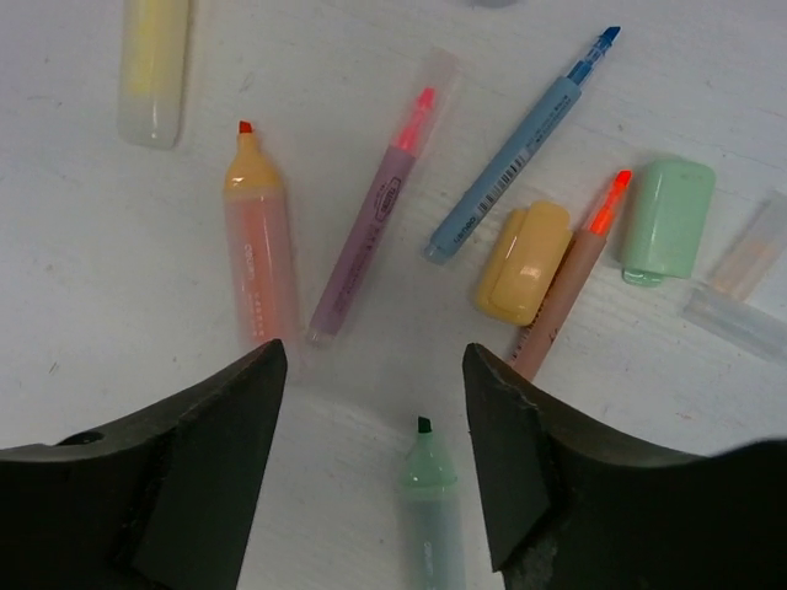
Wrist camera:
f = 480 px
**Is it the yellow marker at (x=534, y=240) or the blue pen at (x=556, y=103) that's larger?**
Between the yellow marker at (x=534, y=240) and the blue pen at (x=556, y=103), the one that would be longer end to end is the blue pen.

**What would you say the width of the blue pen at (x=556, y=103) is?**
The blue pen at (x=556, y=103) is roughly 0.011 meters across.

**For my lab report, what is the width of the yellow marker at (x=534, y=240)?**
Side to side, the width of the yellow marker at (x=534, y=240) is about 0.023 meters.

